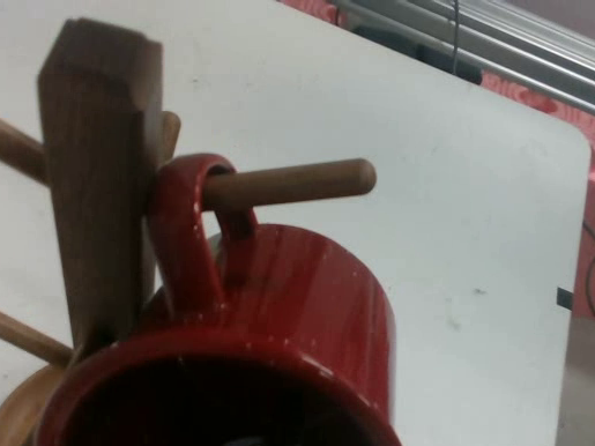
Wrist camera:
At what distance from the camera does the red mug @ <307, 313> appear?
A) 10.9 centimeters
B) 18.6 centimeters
B)
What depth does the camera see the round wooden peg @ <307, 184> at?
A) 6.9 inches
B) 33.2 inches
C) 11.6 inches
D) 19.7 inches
A)
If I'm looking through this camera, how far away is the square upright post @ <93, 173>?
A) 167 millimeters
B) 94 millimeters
A)
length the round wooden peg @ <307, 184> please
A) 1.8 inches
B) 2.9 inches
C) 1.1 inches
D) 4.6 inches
A)
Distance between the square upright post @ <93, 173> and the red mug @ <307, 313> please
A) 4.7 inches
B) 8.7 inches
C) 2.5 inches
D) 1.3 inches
C)
